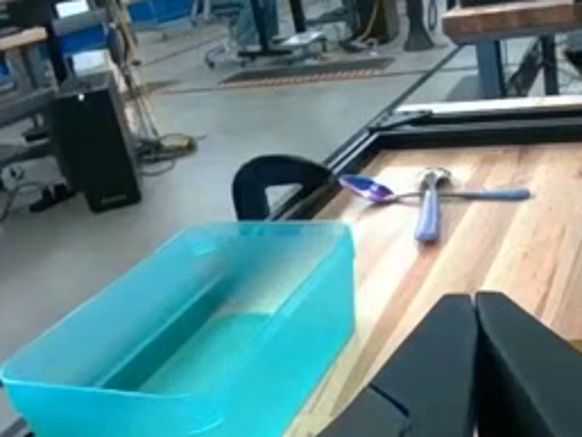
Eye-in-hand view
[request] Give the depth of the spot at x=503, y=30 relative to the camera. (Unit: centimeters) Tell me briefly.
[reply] Looking through the camera, the spot at x=503, y=30 is about 172.3 centimeters away.
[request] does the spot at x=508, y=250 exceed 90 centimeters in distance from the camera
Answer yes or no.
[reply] No
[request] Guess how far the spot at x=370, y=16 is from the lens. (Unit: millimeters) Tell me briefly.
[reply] The camera sees the spot at x=370, y=16 at a depth of 5508 millimeters.
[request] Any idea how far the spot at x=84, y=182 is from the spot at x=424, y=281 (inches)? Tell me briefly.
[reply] The distance from the spot at x=84, y=182 to the spot at x=424, y=281 is 138.0 inches.
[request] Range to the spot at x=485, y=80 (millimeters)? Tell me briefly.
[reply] The spot at x=485, y=80 appears at a camera distance of 1836 millimeters.
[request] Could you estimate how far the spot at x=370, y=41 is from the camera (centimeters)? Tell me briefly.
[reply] Measured from the camera, the spot at x=370, y=41 is 561.3 centimeters away.
